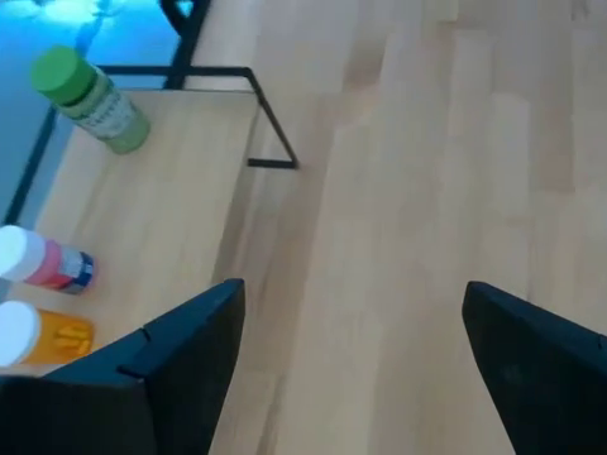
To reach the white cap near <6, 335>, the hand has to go left.
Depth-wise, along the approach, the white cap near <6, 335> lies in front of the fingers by 142 mm.
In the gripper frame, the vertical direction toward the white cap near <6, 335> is down.
